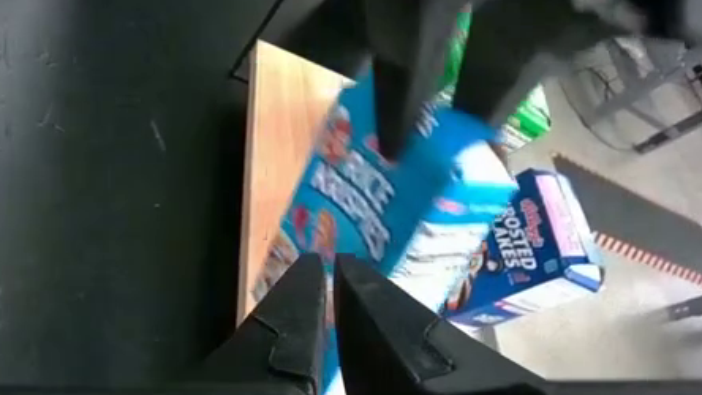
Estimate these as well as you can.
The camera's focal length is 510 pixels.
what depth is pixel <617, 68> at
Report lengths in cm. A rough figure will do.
Looks like 322 cm.
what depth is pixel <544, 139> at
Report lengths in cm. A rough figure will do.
Looks like 267 cm.
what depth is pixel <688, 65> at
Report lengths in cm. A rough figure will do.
Looks like 287 cm.
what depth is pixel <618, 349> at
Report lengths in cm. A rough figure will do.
Looks like 215 cm.
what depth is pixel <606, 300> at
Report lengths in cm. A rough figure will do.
Looks like 227 cm.
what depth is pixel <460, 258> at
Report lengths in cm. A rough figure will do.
Looks like 21 cm.
